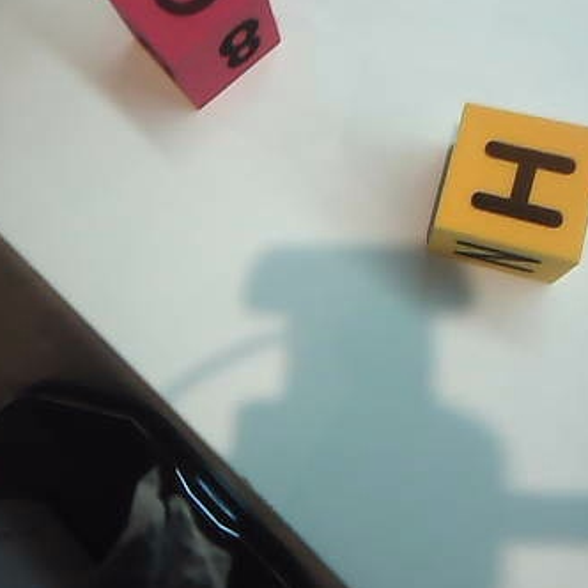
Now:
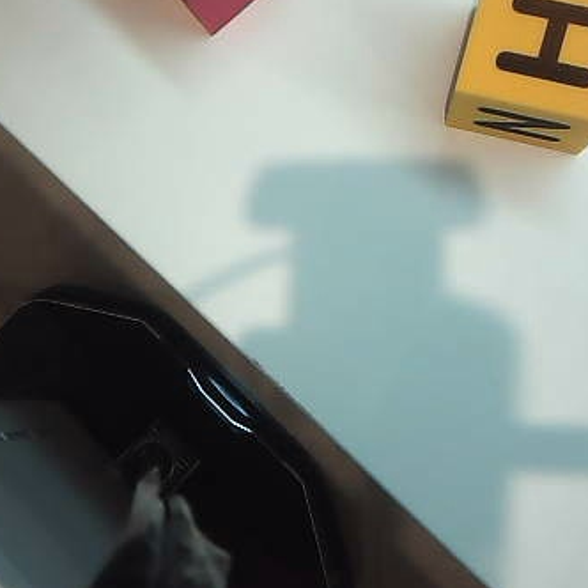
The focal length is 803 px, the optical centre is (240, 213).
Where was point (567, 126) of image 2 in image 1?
[539, 261]
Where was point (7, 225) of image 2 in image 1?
out of view
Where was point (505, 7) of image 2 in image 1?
[478, 152]
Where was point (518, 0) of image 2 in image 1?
[489, 146]
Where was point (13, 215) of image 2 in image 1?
[5, 307]
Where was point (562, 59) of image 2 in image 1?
[532, 200]
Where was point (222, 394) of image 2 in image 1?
[209, 495]
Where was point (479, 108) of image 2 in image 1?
[456, 241]
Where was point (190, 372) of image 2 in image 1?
[177, 472]
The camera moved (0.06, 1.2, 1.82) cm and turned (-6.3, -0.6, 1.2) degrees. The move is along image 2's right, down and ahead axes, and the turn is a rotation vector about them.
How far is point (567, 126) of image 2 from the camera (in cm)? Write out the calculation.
Match in image 1: (539, 261)
Lens distortion: small
With the camera's turn undone = (539, 261) rotated by (6.3, 0.6, -1.2) degrees = (549, 166)
Parallax in y = 166 - 126 = 40 px
Pixels from centre = 166 - 213 = -47 px
Depth = (focal length × move down - pixels from centre × move ahead) / parallax = (803 × 1.2 - (-47) × 1.82) / 40 = (963.6 - (-85.54)) / 40 = 1049.14 / 40 = 26.2 cm
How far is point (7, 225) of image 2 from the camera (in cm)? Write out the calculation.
Match in image 1: out of view, so can't triangulate
Depth ≈ 116.1 cm
